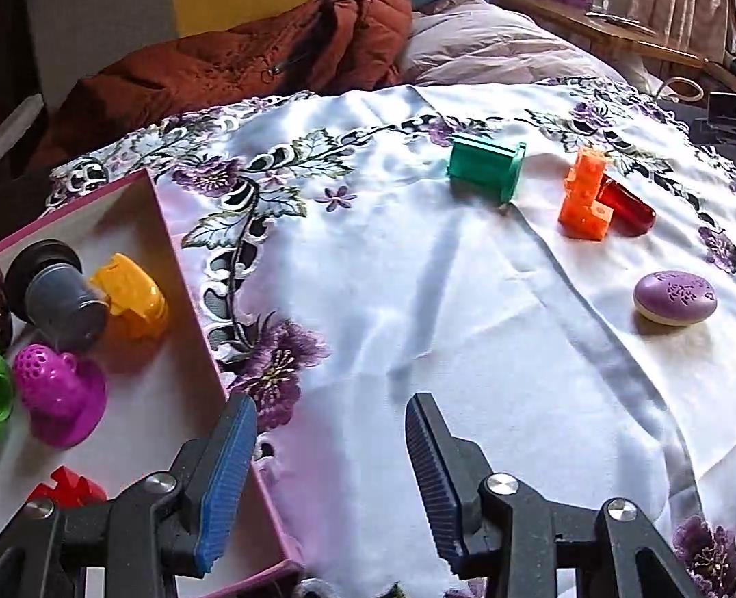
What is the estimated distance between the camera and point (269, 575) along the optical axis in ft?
0.398

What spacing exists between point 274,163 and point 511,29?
55.0 cm

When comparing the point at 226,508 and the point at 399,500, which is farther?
the point at 399,500

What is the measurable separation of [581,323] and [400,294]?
0.112m

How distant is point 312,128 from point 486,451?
32.7cm

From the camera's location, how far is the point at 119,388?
195 mm

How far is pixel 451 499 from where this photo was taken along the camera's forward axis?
0.077 m

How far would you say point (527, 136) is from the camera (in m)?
0.375

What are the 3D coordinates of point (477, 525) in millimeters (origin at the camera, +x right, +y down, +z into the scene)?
(22, 44, 72)

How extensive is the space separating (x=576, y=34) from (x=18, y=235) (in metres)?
1.159

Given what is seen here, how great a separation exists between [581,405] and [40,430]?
0.293 m

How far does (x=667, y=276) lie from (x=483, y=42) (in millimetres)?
544

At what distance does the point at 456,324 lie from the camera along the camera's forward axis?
0.228 meters

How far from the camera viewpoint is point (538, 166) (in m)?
0.339

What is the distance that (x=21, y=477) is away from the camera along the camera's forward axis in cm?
15.4

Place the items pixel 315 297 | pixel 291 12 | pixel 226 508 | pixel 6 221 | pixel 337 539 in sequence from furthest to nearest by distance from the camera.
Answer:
pixel 291 12 > pixel 6 221 > pixel 315 297 > pixel 337 539 > pixel 226 508

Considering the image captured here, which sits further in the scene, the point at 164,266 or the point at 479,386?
the point at 164,266

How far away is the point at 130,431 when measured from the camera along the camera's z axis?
0.180m

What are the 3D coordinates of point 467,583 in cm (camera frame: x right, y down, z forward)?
(4.2, 11.3, 13.7)

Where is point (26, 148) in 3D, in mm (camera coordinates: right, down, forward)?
(-830, -372, 728)

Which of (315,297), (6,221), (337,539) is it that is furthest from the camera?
(6,221)

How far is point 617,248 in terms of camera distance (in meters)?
0.280
